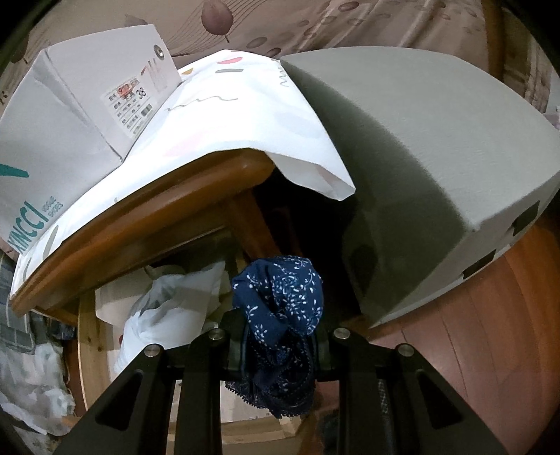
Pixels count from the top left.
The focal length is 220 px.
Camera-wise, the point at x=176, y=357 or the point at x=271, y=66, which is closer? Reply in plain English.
Closer: the point at x=176, y=357
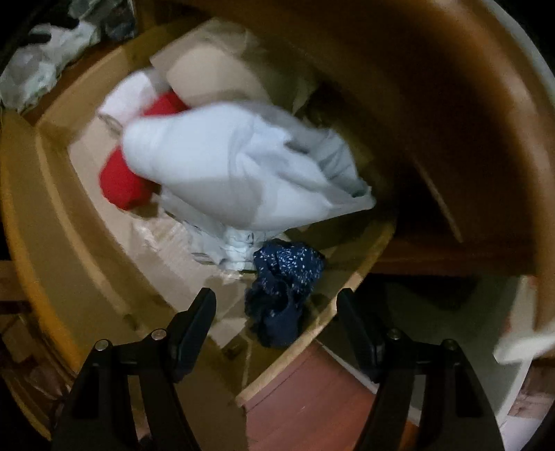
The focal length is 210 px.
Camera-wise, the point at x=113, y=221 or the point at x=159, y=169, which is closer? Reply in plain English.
Closer: the point at x=159, y=169
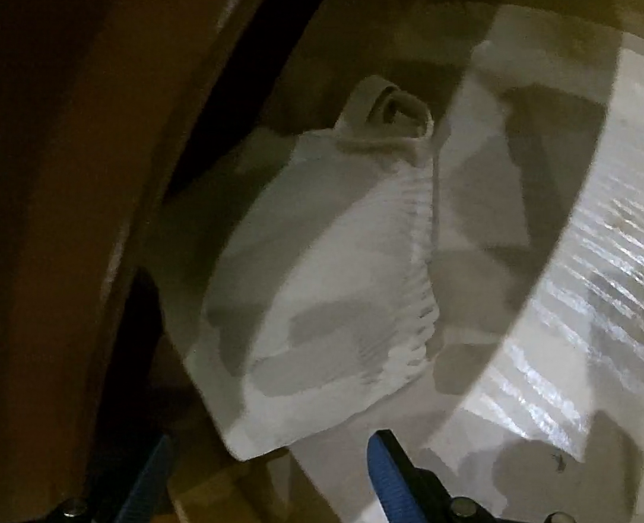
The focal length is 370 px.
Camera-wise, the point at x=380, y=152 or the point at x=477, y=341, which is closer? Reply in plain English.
Closer: the point at x=477, y=341
